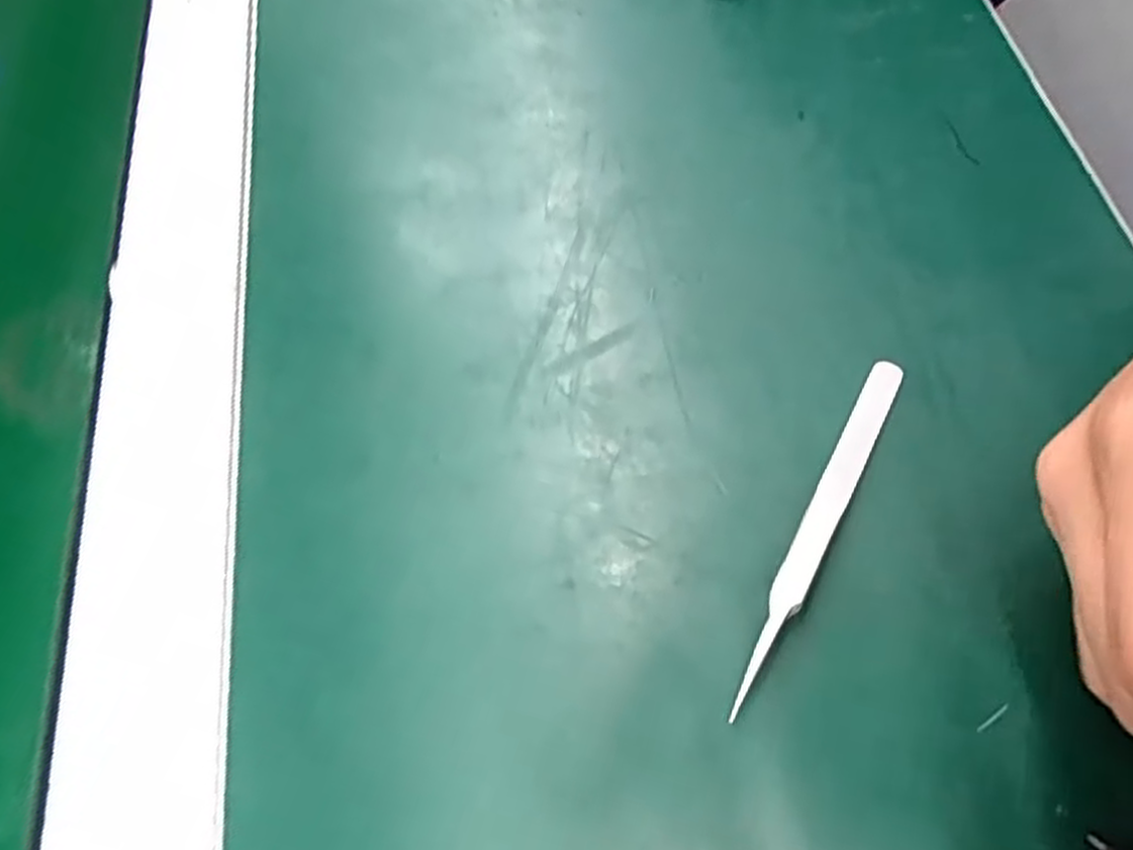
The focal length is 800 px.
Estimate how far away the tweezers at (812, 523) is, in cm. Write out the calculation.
Edges: (894, 362), (728, 722)
Actual size parallel to the image plane ≈ 11.2 cm
Size in pixels = √((894 − 728)² + (722 − 362)²) = 396 px
Distance from the camera = focal length × actual size / size in pixels = 800 × 11.2 / 396 = 22.6 cm
